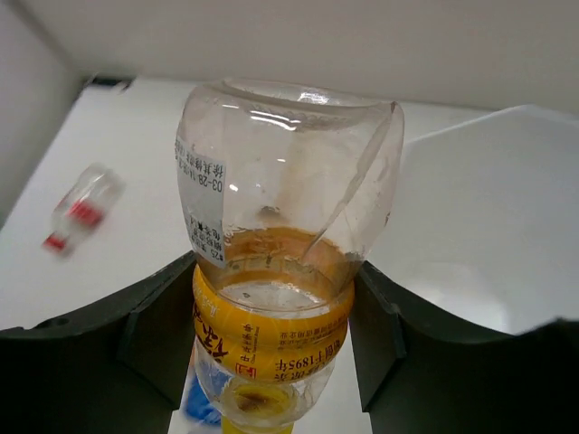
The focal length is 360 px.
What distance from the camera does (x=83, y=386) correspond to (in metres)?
0.062

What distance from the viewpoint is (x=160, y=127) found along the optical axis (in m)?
0.713

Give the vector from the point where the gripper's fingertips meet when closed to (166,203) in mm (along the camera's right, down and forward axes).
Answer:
(-216, -50, 487)

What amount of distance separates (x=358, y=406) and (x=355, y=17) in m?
0.534

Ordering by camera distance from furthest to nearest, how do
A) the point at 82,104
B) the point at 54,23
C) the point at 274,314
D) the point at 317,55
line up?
the point at 82,104 → the point at 54,23 → the point at 317,55 → the point at 274,314

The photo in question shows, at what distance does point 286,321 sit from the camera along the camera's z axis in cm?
10.4

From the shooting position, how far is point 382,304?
0.299 ft

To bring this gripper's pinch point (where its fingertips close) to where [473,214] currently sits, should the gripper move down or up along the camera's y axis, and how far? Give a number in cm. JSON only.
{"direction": "up", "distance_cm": 2.5}

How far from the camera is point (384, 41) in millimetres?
526

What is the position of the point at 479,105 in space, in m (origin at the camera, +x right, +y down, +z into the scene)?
(0.315, -0.194, 0.582)

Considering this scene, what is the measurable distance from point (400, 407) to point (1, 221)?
882mm

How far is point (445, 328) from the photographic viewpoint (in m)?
0.072

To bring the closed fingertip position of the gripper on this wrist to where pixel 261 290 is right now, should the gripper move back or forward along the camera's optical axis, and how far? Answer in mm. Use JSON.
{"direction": "back", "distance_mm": 41}

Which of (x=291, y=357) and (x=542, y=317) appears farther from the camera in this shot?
(x=542, y=317)

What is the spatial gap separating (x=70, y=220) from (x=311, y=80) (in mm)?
506

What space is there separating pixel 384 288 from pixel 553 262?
1.262ft

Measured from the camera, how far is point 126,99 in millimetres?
767

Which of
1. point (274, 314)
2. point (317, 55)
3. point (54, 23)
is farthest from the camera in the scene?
point (54, 23)

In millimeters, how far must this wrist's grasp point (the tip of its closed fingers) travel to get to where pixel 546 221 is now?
325

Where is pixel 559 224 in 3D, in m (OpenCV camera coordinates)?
(0.260, 0.002, 0.338)

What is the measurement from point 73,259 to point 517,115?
0.680 meters

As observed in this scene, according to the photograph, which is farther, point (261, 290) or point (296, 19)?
point (296, 19)

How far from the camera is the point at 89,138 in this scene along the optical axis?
0.741 metres

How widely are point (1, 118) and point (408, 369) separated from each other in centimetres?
89.4

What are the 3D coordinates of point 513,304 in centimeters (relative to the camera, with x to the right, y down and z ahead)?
(29.2, 10.7, 45.8)

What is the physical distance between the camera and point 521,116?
25.9cm

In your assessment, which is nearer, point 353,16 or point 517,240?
point 517,240
